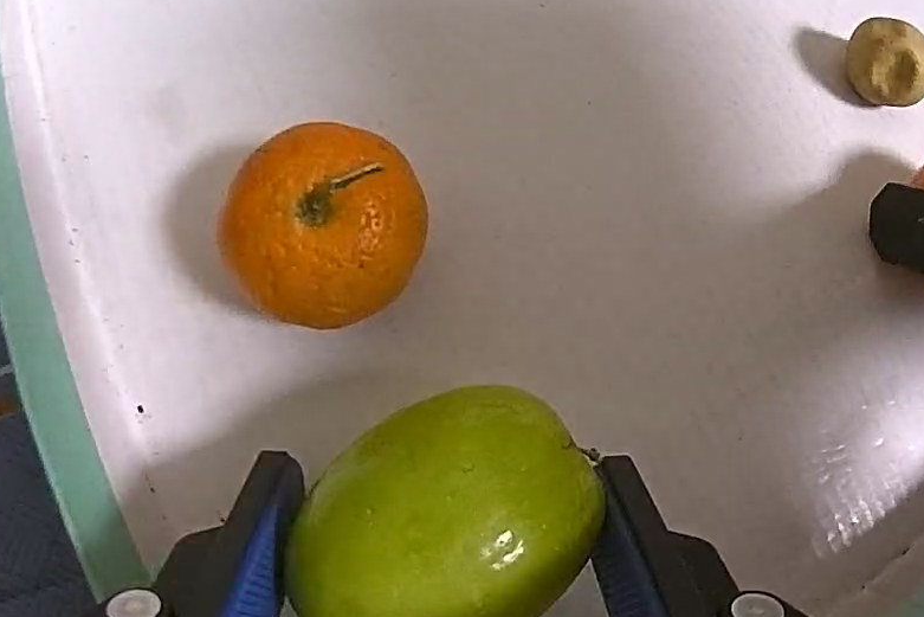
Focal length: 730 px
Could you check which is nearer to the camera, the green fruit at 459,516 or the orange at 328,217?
the green fruit
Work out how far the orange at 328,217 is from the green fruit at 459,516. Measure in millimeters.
51 mm
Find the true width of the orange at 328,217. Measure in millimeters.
34 mm
